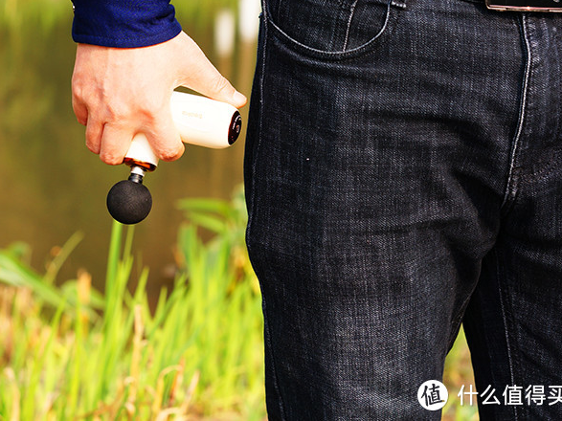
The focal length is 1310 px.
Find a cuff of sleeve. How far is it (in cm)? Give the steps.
Pixel: (122, 13)
Edge pixels: (74, 6), (180, 25)
Size in the image = √((180 − 74)² + (25 − 6)²) = 108 px
Actual size ≈ 8.6 cm
Distance from the camera = focal length × actual size ÷ size in the image = 1310 × 8.6 ÷ 108 = 104.3 cm
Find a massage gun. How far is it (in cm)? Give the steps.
Pixel: (191, 130)
Edge pixels: (107, 210), (224, 102)
Size in the image = √((224 − 107)² + (210 − 102)²) = 159 px
Actual size ≈ 13.4 cm
Distance from the camera = focal length × actual size ÷ size in the image = 1310 × 13.4 ÷ 159 = 110.4 cm
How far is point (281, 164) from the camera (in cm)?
106.3
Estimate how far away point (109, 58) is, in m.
1.049
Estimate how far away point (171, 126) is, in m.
1.087
